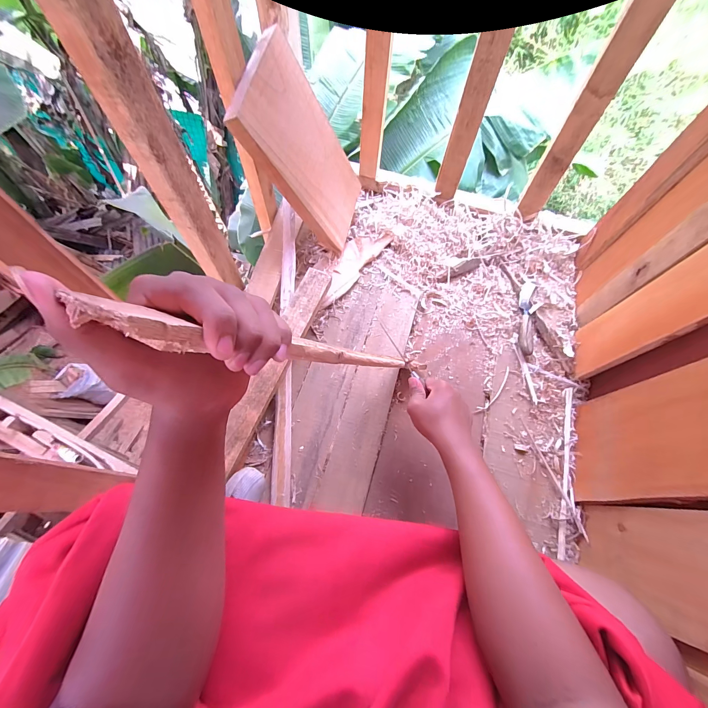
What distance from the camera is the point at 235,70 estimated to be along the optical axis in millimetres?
474

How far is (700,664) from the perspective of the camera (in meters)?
0.309

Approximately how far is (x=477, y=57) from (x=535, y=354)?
555mm

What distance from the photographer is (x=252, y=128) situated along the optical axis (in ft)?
1.569

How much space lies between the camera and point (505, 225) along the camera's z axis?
754 millimetres

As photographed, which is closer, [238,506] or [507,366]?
[238,506]

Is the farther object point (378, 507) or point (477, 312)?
point (477, 312)

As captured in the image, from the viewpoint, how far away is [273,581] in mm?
319

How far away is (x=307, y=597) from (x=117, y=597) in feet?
0.586

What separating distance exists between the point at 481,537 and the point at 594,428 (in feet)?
1.090

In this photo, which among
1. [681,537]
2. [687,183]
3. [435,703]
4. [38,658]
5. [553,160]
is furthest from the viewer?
[553,160]

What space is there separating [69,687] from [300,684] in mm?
182

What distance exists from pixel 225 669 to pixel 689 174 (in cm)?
88.0

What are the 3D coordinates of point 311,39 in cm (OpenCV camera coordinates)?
(-28.2, -207.7, 207.1)

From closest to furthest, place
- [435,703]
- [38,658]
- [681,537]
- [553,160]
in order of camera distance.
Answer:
[38,658] < [435,703] < [681,537] < [553,160]

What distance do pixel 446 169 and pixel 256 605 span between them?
2.808ft

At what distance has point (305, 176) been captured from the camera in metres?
0.596

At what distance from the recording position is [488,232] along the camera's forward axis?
29.92 inches

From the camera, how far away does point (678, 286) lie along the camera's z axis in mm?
459

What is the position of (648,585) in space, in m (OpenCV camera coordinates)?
(0.361, 0.284, 0.384)

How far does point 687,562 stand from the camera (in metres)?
0.349

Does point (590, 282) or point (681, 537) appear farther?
point (590, 282)

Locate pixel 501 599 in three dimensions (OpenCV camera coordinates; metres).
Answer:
(0.144, 0.238, 0.304)
